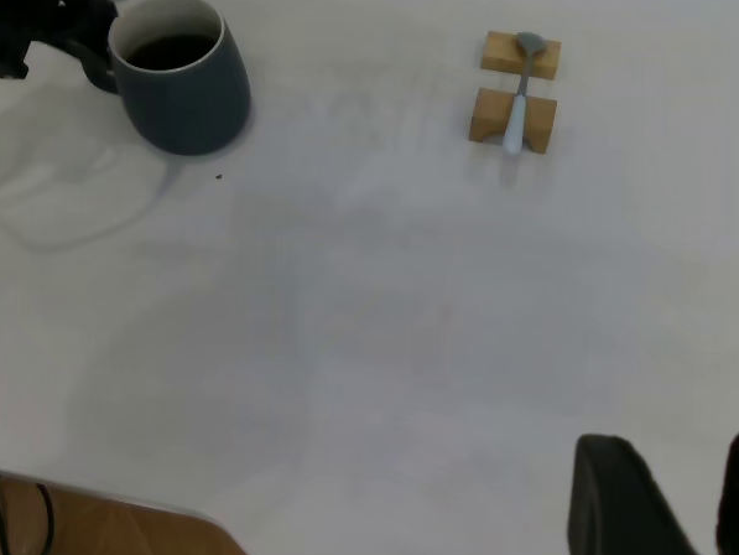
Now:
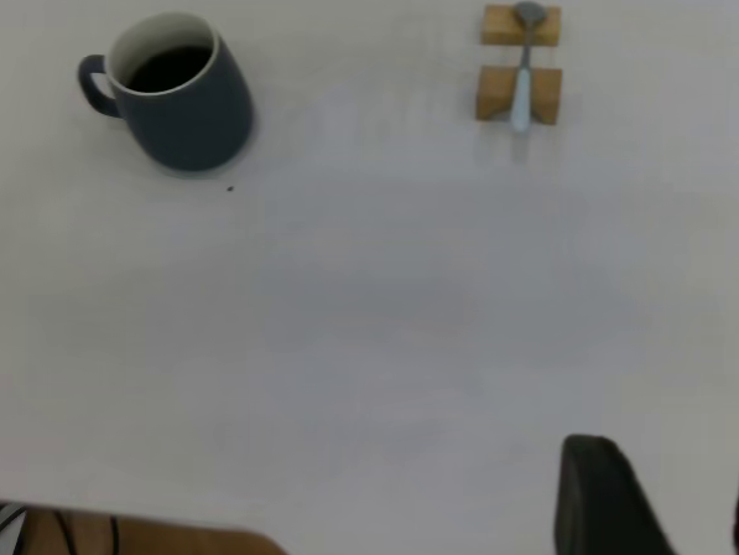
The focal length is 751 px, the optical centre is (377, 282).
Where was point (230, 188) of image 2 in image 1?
[219, 177]
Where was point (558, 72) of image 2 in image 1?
[554, 103]
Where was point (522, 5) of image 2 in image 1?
[524, 36]
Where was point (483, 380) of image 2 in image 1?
[450, 393]
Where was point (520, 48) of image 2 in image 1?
[518, 76]
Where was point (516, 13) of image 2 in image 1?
[517, 42]
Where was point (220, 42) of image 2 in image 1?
[226, 32]
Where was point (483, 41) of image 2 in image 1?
[483, 65]
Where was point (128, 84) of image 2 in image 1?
[128, 59]
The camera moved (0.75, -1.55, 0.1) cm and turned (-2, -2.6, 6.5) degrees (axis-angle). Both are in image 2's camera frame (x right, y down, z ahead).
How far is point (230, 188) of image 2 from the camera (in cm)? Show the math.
Match in image 1: (219, 177)
Lens distortion: small
Without the rotation = (219, 177) rotated by (2, 2.6, -6.5) degrees = (241, 168)
Disparity in y = 168 - 188 = -20 px
Pixels from centre = 168 - 282 = -114 px
Depth = (focal length × move down - pixels from centre × move ahead) / disparity = (751 × (-1.55) - (-114) × 0.1) / (-20) = (-1164.05 - (-11.4)) / (-20) = -1152.65 / (-20) = 57.6 cm
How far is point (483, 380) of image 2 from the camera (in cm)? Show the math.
Match in image 1: (450, 393)
Lens distortion: small
Without the rotation = (450, 393) rotated by (2, 2.6, -6.5) degrees = (495, 356)
Disparity in y = 356 - 380 = -24 px
Pixels from centre = 356 - 282 = 74 px
Depth = (focal length × move down - pixels from centre × move ahead) / disparity = (751 × (-1.55) - 74 × 0.1) / (-24) = (-1164.05 - 7.4) / (-24) = -1171.45 / (-24) = 48.8 cm
